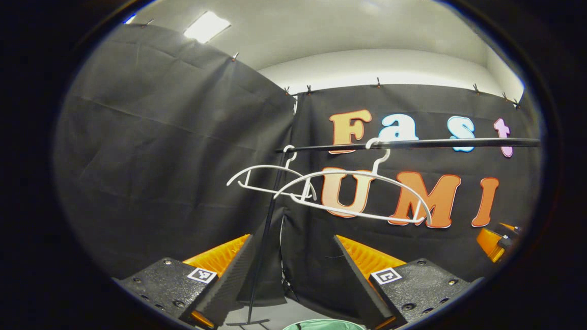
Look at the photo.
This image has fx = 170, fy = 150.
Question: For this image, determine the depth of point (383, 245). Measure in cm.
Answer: 62.3 cm.

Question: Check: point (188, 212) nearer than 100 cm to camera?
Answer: Yes.

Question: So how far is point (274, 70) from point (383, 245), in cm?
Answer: 312.0 cm.

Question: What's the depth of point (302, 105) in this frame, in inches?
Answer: 48.2 in.

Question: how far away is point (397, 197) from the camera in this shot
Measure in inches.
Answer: 25.8 in.

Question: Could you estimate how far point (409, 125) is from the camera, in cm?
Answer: 68.5 cm.

